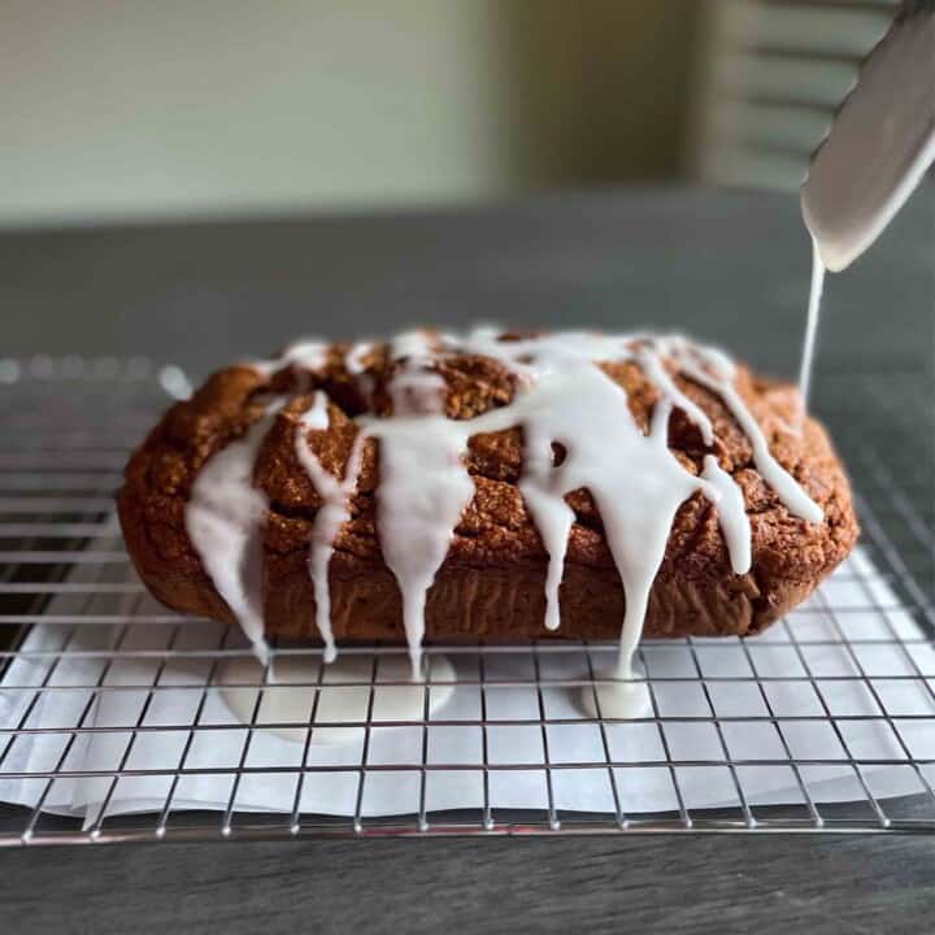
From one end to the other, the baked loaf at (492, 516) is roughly 21.5 cm.
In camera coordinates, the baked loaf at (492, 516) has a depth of 44.8 cm.
